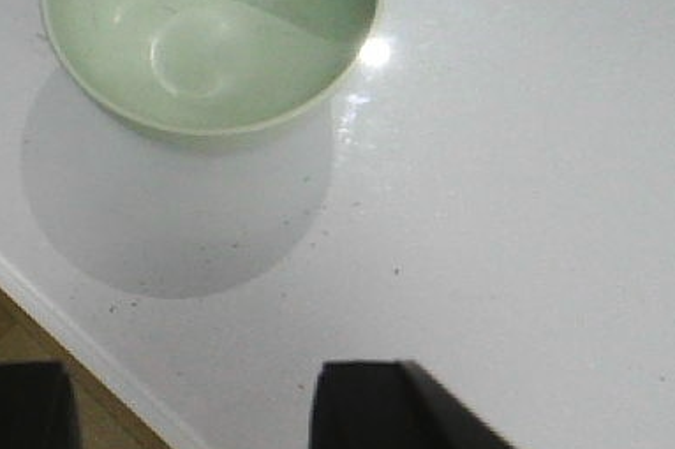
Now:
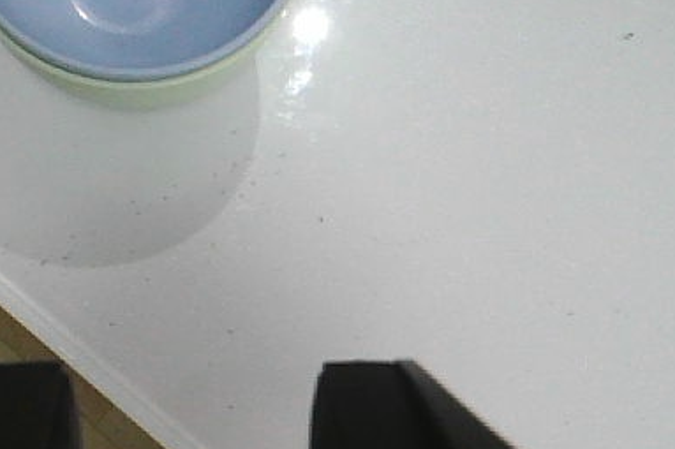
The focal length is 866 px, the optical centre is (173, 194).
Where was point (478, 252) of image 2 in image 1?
[560, 308]
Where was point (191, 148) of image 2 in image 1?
[262, 194]
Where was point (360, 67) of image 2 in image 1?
[436, 115]
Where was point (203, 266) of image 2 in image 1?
[273, 315]
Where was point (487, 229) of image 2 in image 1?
[569, 285]
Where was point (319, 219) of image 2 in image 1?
[393, 269]
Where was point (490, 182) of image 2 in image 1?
[573, 235]
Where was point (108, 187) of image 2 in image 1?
[179, 232]
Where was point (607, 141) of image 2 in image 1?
out of view
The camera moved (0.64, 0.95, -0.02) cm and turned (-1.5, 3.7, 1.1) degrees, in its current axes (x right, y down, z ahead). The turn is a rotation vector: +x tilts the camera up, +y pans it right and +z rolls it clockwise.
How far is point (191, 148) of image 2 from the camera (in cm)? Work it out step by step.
In image 1: (262, 194)
Lens distortion: small
With the camera's turn undone = (262, 194) rotated by (1.5, -3.7, -1.1) degrees = (206, 170)
Disparity in y = 170 - 148 = 22 px
Pixels from centre = 170 - 194 = -24 px
Depth = (focal length * move down - pixels from centre * move ahead) / disparity = (866 * 0.95 - (-24) * (-0.02)) / 22 = (822.7 - 0.48) / 22 = 822.22 / 22 = 37.4 cm
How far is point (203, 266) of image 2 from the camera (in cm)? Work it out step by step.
In image 1: (273, 315)
Lens distortion: small
With the camera's turn undone = (273, 315) rotated by (1.5, -3.7, -1.1) degrees = (219, 290)
Disparity in y = 290 - 266 = 24 px
Pixels from centre = 290 - 194 = 96 px
Depth = (focal length * move down - pixels from centre * move ahead) / disparity = (866 * 0.95 - 96 * (-0.02)) / 24 = (822.7 - (-1.92)) / 24 = 824.62 / 24 = 34.4 cm
